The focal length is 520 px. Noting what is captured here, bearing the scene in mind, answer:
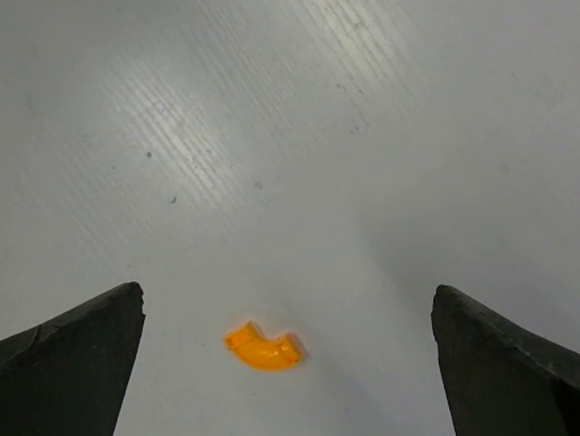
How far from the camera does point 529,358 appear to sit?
88mm

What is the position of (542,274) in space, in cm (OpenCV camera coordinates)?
(12.5, 2.8, 25.3)

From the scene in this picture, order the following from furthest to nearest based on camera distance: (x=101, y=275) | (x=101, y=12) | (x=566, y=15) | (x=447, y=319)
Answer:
(x=101, y=275)
(x=101, y=12)
(x=566, y=15)
(x=447, y=319)

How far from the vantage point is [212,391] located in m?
0.298

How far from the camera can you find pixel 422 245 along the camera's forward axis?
0.263 m

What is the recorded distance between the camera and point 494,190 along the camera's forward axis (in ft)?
0.826

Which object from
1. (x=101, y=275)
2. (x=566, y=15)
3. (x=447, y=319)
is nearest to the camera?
(x=447, y=319)

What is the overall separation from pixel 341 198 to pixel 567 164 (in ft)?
0.360

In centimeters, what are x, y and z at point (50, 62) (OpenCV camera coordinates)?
(-13.2, -8.5, 29.0)

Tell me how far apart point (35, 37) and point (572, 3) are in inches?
10.83

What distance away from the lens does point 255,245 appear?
281mm

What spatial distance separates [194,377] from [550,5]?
265mm

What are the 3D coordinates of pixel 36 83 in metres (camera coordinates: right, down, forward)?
(-0.141, -0.075, 0.293)

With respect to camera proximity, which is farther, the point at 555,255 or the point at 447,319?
the point at 555,255

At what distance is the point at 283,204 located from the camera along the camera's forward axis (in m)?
0.274

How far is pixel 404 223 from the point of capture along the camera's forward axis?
26.3 cm

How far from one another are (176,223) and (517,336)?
217 millimetres

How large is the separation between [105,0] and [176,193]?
0.355 ft

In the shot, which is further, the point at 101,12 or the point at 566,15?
the point at 101,12

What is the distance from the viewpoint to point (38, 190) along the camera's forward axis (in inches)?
11.91

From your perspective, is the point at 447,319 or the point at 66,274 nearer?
the point at 447,319

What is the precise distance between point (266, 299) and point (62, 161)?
0.139 meters

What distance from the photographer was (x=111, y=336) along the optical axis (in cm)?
12.7
